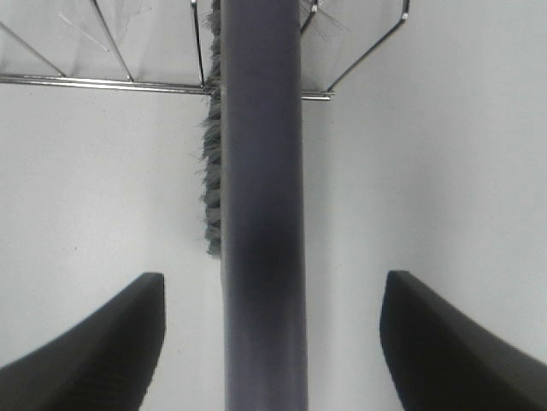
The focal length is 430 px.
| pixel of the brush handle | [261, 231] |
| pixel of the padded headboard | padded headboard not found |
